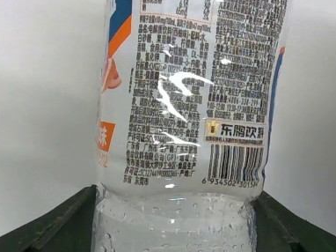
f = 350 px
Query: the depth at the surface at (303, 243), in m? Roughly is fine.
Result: 0.08
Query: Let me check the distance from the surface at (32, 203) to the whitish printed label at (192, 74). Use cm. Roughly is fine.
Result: 17
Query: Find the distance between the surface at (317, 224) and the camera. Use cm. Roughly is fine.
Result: 23
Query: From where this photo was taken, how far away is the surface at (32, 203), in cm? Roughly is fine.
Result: 23
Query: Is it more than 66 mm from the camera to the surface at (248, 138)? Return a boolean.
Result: true
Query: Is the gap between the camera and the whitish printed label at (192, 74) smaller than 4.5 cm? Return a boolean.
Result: false
